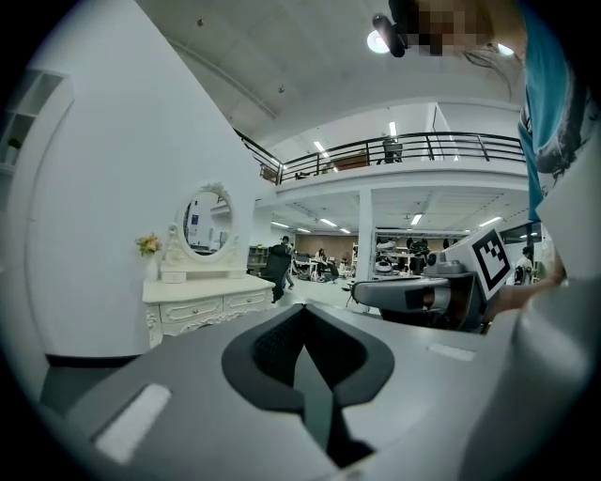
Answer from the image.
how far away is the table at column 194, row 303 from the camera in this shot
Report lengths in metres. roughly 0.7 m
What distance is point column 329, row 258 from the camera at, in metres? roughly 6.3 m
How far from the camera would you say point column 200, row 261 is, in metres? roughly 1.0 m
